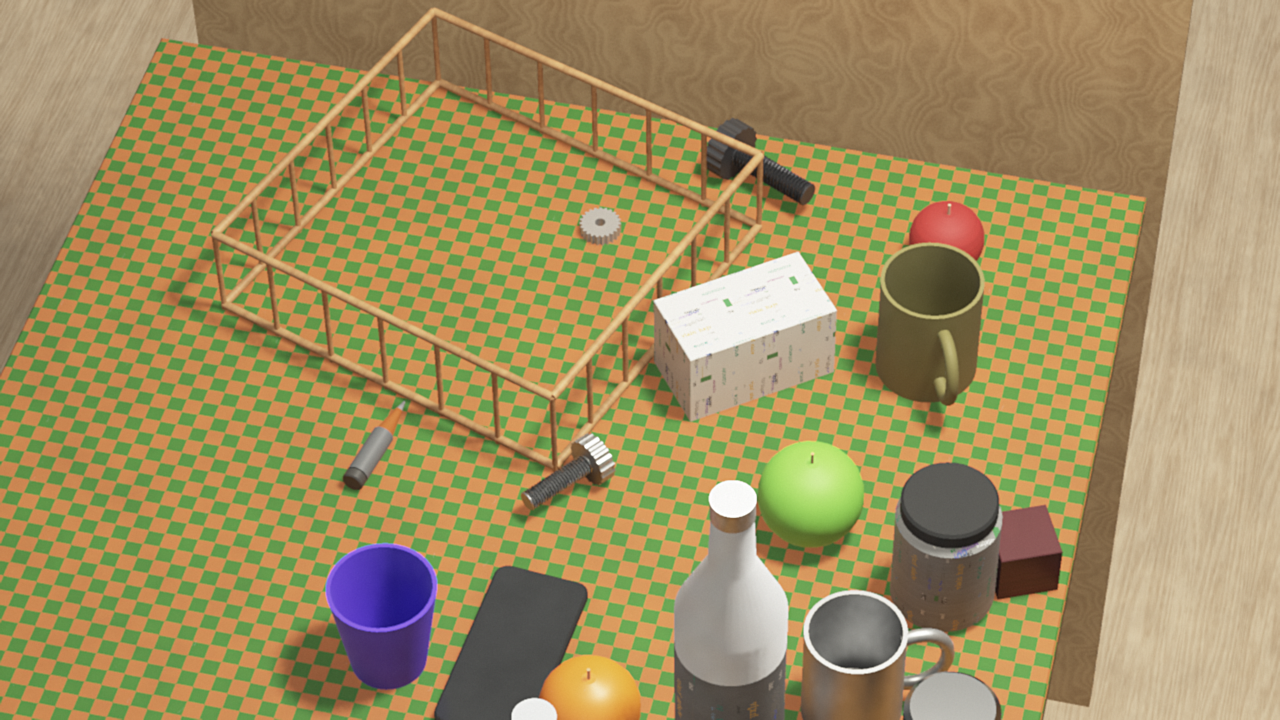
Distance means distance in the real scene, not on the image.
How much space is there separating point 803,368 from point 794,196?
0.580 feet

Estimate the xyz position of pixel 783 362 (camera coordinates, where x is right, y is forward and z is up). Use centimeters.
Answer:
(11.0, 269.3, -0.2)

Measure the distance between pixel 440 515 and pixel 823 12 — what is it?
1.899 feet

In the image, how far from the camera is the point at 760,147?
9.490 feet

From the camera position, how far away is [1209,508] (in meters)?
3.70

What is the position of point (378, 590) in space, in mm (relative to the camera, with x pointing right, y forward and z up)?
(-189, 2537, -166)

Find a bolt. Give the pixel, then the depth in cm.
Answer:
(736, 161), 284.7 cm

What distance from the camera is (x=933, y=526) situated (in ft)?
8.14

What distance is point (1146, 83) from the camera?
289.3 centimetres

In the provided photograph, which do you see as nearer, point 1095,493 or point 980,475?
point 980,475

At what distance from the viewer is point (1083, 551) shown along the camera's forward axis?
3357 millimetres

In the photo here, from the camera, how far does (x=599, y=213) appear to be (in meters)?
2.83

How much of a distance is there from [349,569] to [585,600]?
18.2 centimetres

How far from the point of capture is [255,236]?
2777mm

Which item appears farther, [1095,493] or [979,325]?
[1095,493]

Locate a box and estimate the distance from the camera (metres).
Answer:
(744, 336), 2.658 metres

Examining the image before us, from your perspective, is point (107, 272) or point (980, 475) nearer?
point (980, 475)

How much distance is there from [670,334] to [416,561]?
0.964ft

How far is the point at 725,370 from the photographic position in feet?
8.76
